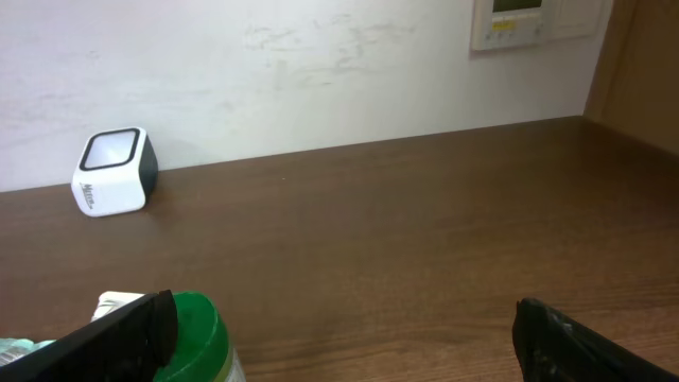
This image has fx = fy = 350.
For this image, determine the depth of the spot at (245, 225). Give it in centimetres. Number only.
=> 44.1
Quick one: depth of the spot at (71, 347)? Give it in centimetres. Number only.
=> 6.4
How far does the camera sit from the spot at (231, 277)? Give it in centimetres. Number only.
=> 36.0
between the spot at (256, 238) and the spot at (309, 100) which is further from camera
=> spot at (309, 100)
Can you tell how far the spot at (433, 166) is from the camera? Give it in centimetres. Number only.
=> 54.2
